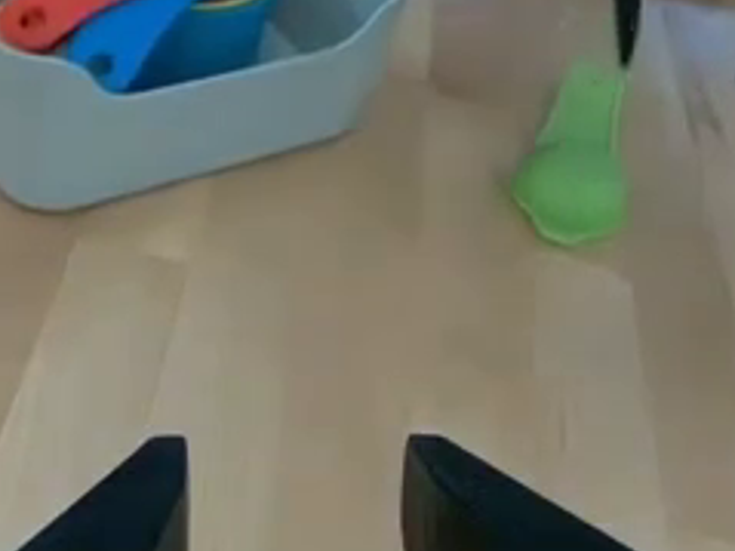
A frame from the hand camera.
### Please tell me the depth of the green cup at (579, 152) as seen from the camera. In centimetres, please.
approx. 49 centimetres

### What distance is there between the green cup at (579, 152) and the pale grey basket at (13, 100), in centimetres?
approx. 26 centimetres

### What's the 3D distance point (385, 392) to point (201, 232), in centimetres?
approx. 10 centimetres

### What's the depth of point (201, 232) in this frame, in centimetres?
approx. 42 centimetres

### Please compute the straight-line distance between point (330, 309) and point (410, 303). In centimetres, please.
approx. 4 centimetres

